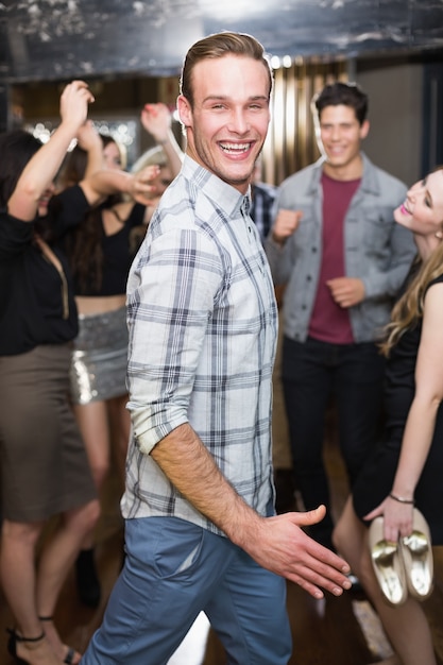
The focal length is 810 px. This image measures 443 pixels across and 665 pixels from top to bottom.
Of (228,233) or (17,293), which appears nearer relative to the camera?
(228,233)

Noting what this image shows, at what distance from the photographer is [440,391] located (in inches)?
71.9

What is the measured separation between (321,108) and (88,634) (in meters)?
1.93

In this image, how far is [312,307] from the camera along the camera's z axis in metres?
2.91

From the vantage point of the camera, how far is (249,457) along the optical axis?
1482 millimetres

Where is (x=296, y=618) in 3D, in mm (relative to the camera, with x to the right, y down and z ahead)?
(239, 906, 2568)

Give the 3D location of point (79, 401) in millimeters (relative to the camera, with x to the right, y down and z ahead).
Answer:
(-486, 234, 2773)

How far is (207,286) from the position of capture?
1.31m

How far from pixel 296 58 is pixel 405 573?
1998 millimetres

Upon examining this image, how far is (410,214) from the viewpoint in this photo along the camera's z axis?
2156 mm

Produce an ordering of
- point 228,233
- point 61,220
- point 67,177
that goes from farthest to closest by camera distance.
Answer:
point 67,177 → point 61,220 → point 228,233

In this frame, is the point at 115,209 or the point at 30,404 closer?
the point at 30,404

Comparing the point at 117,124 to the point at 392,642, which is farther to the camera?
the point at 117,124

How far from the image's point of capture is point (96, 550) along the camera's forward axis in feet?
10.1

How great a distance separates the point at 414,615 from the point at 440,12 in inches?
79.6

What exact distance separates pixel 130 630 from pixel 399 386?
94 centimetres

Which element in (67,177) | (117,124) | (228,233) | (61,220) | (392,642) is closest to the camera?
(228,233)

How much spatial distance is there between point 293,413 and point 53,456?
1.02m

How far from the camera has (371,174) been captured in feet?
9.60

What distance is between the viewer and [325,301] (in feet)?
9.57

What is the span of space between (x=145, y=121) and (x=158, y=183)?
0.30m

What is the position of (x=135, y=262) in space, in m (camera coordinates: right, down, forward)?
(-0.14, -0.12, 1.36)

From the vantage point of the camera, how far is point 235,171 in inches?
56.2
